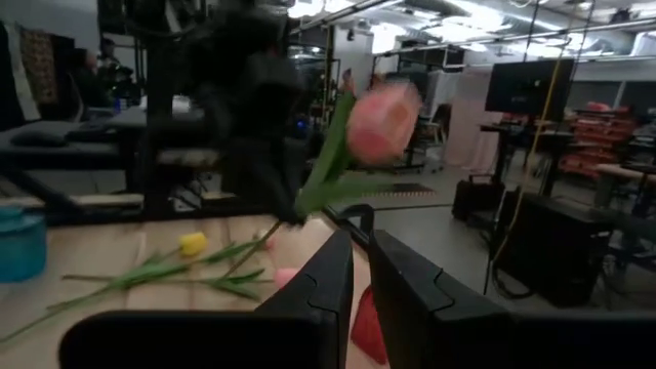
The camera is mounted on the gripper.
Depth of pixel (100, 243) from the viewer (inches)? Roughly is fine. 22 inches.
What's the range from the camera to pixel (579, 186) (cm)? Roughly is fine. 358 centimeters.
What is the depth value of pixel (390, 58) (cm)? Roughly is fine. 546 centimeters.
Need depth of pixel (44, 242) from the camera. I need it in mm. 471 millimeters.
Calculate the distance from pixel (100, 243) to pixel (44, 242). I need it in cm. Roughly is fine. 10 centimeters.
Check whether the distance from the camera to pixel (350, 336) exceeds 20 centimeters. Yep.
